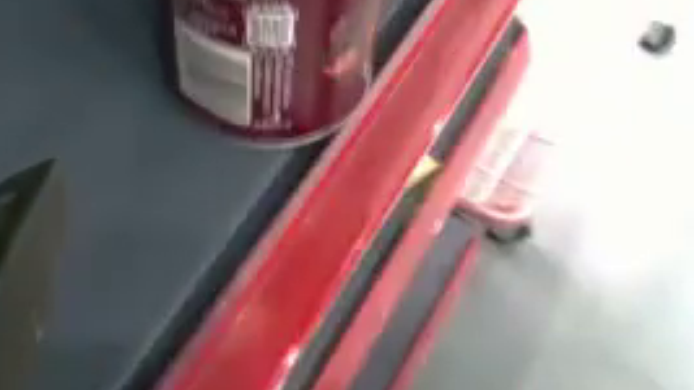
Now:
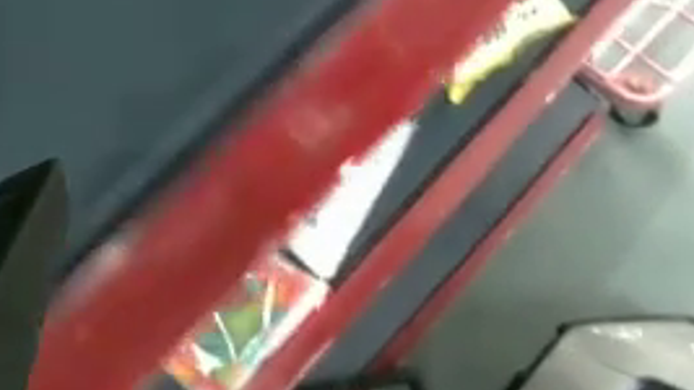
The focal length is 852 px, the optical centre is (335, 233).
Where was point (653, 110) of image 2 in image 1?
[524, 224]
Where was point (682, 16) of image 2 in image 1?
[531, 137]
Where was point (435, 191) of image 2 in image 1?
[341, 350]
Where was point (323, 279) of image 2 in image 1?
out of view
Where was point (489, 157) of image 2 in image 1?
[386, 307]
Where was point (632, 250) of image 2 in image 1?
[535, 360]
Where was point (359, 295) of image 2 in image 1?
out of view
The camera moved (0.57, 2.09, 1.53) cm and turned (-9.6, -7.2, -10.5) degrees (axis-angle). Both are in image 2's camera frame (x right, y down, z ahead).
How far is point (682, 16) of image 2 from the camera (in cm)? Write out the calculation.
In image 1: (531, 137)
Lens distortion: small
With the camera's turn undone = (531, 137) rotated by (9.6, 7.2, 10.5) degrees = (685, 33)
Disparity in y = 33 - 16 = 17 px
Pixels from centre = 33 - 233 = -200 px
Depth = (focal length * move down - pixels from centre * move ahead) / disparity = (852 * 2.09 - (-200) * 1.53) / 17 = (1780.68 - (-306)) / 17 = 2086.68 / 17 = 122.7 cm
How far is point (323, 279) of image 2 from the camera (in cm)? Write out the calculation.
In image 1: out of view, so can't triangulate
Depth: about 63.6 cm
